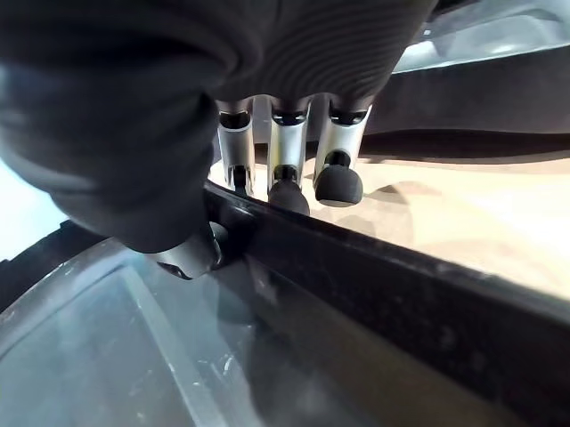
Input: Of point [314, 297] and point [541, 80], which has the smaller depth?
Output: Out of point [314, 297] and point [541, 80], closest to the camera is point [314, 297].
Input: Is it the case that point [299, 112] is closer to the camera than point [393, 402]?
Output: No
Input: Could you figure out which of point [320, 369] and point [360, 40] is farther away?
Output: Given point [320, 369] and point [360, 40], the farther one from the lens is point [320, 369].
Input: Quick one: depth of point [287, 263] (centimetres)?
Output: The depth of point [287, 263] is 9 cm.
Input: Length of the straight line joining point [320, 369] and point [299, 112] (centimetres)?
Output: The real-world distance between point [320, 369] and point [299, 112] is approximately 11 cm.
